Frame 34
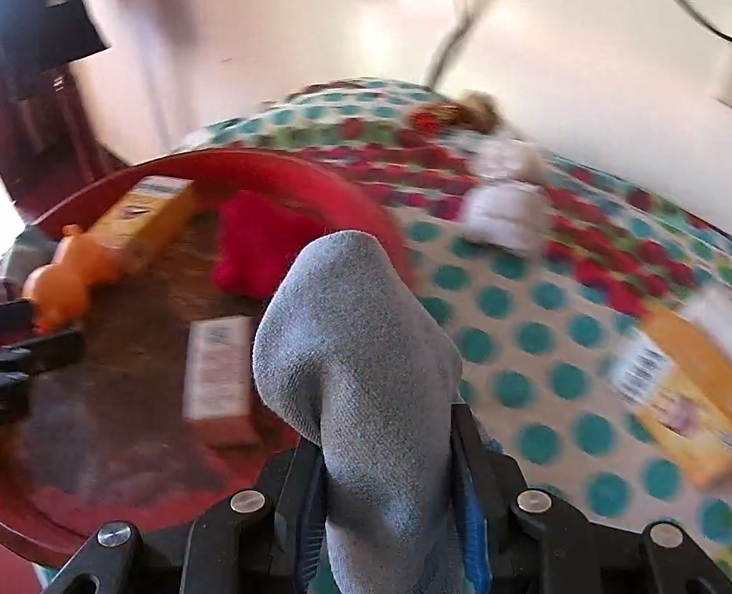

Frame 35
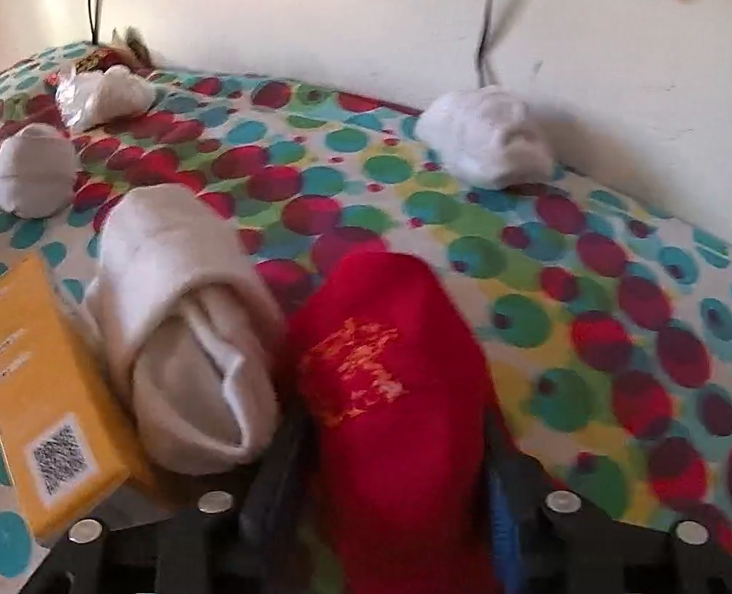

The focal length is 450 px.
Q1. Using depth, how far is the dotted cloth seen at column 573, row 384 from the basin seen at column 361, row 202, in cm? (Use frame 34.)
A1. I'd say 17.2 cm.

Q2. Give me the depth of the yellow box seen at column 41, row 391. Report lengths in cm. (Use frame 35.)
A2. Maybe 8.5 cm.

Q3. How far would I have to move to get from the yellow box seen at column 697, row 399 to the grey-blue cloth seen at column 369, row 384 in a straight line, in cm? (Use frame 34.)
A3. roughly 16.8 cm

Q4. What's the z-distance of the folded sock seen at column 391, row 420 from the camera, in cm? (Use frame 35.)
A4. About 9.1 cm from the camera.

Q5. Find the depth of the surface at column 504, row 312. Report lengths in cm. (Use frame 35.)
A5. Looks like 16.4 cm.

